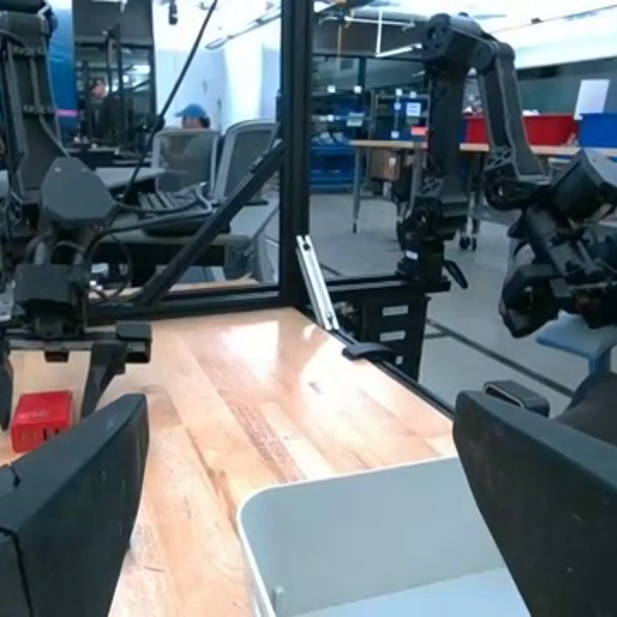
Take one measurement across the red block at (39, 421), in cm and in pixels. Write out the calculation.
True size ≈ 4.5 cm
Edge pixels: (12, 421), (69, 421)
Size in pixels = 69 − 12 = 57 px
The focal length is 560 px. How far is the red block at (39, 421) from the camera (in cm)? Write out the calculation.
Depth = focal length × true size ÷ size in pixels = 560 × 4.5 ÷ 57 = 44.2 cm
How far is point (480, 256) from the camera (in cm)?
485.2
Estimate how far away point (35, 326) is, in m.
0.50
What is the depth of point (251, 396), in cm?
55.8
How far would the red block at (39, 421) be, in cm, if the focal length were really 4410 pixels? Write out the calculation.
Depth = focal length × true size ÷ size in pixels = 4410 × 4.5 ÷ 57 = 348.2 cm
